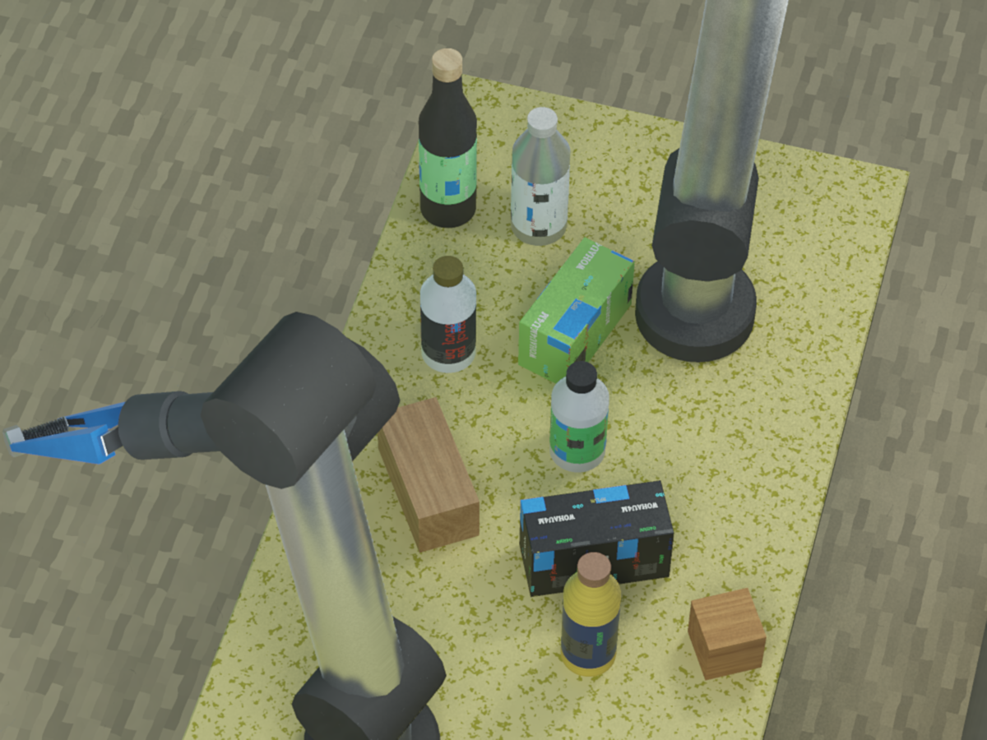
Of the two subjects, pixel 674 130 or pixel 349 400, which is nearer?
pixel 349 400

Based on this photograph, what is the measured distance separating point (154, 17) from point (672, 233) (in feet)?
5.265

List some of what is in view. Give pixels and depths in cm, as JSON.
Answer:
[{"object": "block", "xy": [429, 476], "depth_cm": 281.8}]

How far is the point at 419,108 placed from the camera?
4138mm

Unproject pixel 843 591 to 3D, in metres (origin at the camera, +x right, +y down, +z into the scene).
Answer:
(0.441, 0.279, 3.671)

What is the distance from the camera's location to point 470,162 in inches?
118.44

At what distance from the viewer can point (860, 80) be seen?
164.43 inches

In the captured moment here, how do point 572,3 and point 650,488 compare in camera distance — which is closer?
point 650,488

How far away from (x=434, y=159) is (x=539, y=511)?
0.427m

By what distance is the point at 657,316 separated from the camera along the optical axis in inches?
116.81

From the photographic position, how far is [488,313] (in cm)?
301.1

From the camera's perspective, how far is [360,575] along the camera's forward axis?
2438 mm

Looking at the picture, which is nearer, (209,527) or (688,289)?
(688,289)

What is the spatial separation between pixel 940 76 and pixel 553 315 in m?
1.439

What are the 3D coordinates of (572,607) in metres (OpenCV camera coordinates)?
(0.073, 0.218, 2.674)

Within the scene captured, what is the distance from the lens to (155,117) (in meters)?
4.125

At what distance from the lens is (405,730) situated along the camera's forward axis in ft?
8.633

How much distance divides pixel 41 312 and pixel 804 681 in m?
1.140
